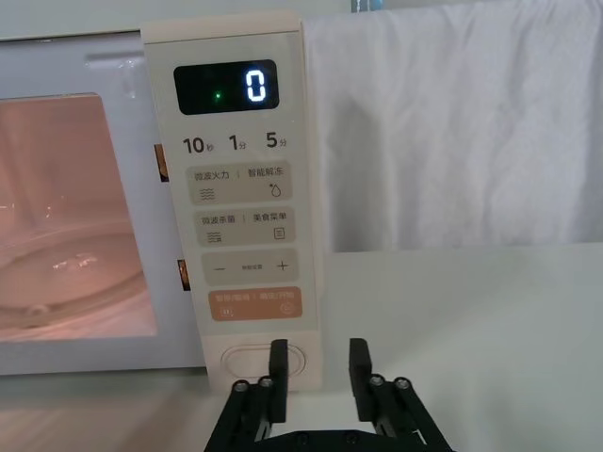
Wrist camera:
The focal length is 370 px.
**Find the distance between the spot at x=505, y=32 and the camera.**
about 47.4 cm

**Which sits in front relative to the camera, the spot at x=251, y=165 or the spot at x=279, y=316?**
the spot at x=251, y=165

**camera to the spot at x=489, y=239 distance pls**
about 57.2 cm

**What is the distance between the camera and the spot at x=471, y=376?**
about 28.6 cm

